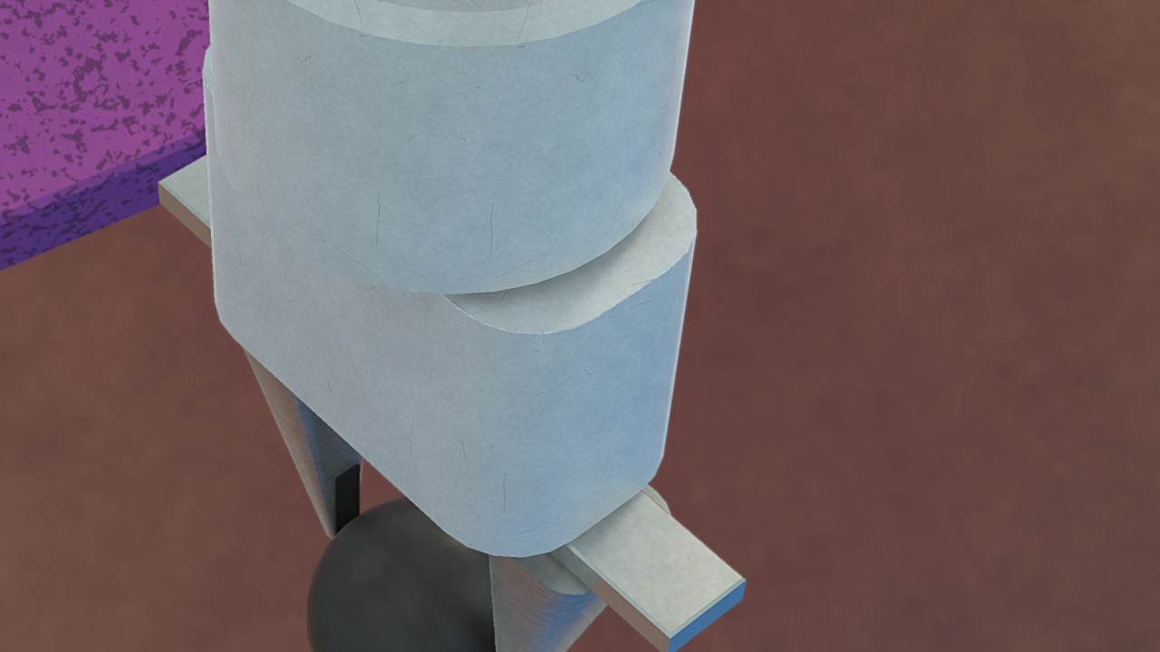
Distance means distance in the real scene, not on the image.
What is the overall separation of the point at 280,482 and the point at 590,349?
1.181m

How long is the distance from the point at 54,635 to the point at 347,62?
1218mm

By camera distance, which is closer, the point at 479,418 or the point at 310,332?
the point at 479,418

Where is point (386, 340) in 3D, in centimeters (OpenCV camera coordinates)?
(-2.8, 0.2, 37.8)

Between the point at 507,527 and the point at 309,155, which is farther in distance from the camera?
the point at 507,527

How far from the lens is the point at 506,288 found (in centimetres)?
35.6

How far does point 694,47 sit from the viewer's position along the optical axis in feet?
5.343

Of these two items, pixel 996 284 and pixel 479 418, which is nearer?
pixel 479 418

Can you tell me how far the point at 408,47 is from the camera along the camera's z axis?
32.1 cm

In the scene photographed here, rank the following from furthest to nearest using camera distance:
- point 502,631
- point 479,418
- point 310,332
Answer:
point 502,631 → point 310,332 → point 479,418

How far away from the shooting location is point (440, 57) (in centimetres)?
32.2

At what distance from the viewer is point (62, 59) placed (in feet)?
2.325

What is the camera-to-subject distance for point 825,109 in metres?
1.612

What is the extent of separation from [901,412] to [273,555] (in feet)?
1.242

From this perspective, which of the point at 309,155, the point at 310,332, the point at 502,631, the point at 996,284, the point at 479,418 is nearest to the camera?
the point at 309,155

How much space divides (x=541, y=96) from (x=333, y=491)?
151 millimetres

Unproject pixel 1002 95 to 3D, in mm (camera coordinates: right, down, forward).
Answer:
(263, -143, 1615)

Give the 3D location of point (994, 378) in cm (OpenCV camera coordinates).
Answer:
(24.7, 3.1, 154.7)

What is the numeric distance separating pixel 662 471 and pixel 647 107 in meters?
1.187

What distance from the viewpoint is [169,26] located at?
28.04 inches

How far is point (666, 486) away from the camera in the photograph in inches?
60.00

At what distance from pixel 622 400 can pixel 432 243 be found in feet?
0.153

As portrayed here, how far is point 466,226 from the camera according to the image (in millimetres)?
345
